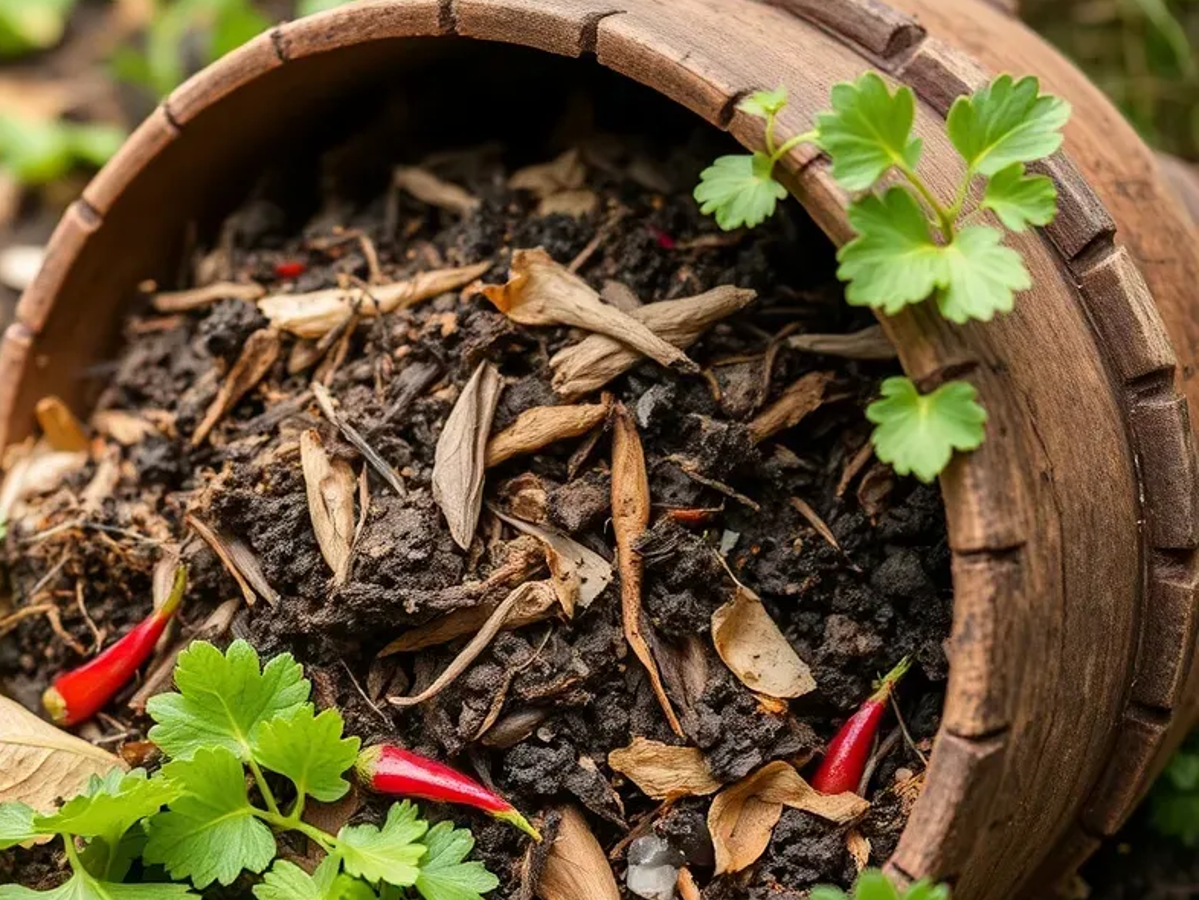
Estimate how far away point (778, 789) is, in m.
1.059
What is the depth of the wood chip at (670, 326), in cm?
109.2
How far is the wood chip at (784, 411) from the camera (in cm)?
108.6
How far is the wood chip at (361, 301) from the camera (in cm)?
113.6
